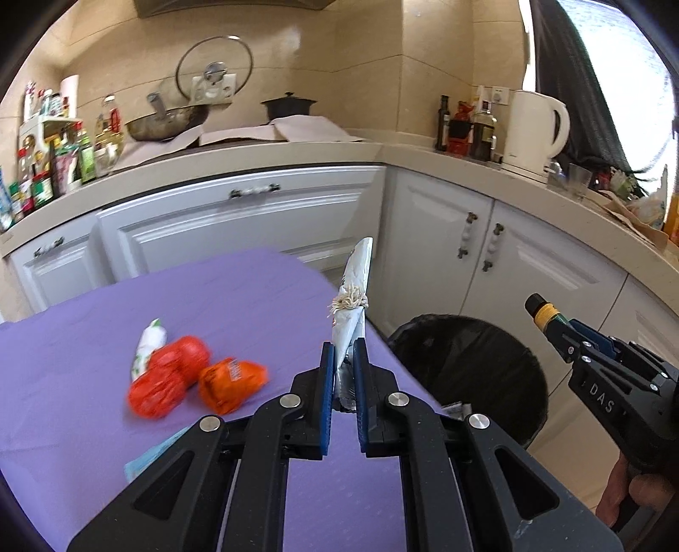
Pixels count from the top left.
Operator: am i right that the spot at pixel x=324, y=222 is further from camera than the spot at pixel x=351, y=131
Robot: No
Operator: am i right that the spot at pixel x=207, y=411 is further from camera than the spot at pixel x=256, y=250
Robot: No
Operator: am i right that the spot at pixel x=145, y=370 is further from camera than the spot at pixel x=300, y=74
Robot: No
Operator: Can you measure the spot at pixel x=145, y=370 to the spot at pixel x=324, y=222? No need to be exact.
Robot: Approximately 589 mm
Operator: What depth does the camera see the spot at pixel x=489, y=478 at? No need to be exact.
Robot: Approximately 41 mm
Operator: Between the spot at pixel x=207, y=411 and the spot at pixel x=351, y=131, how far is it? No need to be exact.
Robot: Approximately 1134 mm
